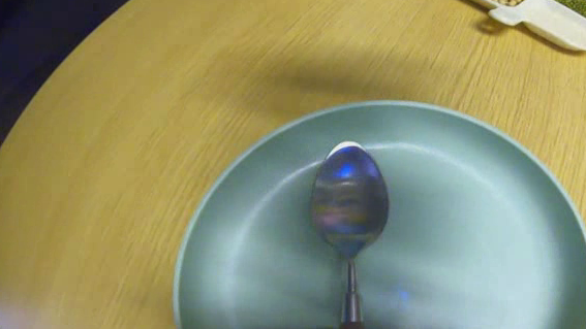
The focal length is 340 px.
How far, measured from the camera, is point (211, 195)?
16.2cm

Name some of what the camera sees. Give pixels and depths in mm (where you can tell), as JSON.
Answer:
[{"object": "green plate", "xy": [515, 170], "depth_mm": 148}, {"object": "wooden table", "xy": [153, 88], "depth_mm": 269}, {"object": "spoon", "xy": [349, 206]}]

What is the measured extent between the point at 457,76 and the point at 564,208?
0.417 feet

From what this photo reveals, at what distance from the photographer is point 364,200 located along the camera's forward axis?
155mm

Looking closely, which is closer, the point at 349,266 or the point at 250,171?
the point at 349,266

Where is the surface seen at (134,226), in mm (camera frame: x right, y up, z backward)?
(-108, -43, -208)

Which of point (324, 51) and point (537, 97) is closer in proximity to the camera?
point (537, 97)

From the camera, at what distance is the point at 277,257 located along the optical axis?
165 millimetres

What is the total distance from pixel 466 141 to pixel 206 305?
0.542ft

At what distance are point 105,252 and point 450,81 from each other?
271 mm

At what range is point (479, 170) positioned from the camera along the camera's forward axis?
0.524ft

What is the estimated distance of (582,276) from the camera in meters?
0.109

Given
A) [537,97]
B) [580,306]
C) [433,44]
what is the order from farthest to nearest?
1. [433,44]
2. [537,97]
3. [580,306]

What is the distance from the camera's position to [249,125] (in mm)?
222

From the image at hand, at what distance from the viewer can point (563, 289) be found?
115 millimetres

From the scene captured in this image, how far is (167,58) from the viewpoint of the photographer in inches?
11.23

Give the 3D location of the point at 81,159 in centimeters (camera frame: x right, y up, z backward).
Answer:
(-18.6, 1.4, -25.5)

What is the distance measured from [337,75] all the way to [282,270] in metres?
0.151
